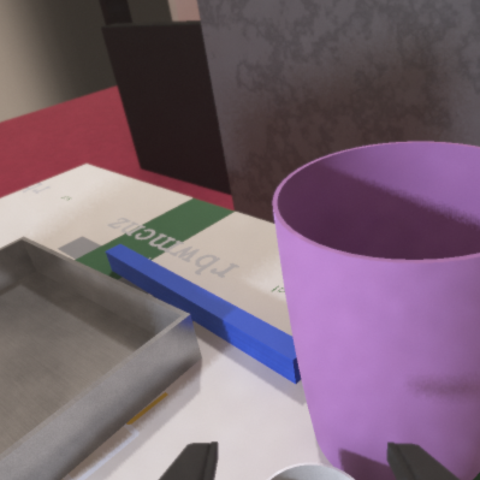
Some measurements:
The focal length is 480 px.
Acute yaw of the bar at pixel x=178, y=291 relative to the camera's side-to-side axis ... 47°
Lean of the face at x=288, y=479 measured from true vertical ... 0°
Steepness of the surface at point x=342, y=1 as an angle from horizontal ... 90°
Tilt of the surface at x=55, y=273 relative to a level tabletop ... 89°
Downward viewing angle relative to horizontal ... 29°
